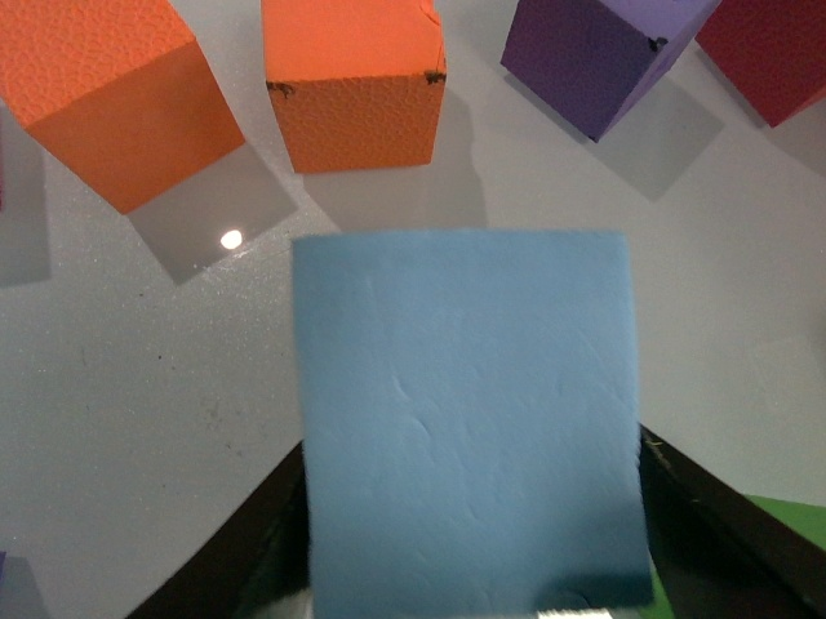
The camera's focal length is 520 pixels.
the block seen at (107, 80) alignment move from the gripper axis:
0.103 m to the left / 0.054 m up
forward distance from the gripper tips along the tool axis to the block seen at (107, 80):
0.096 m
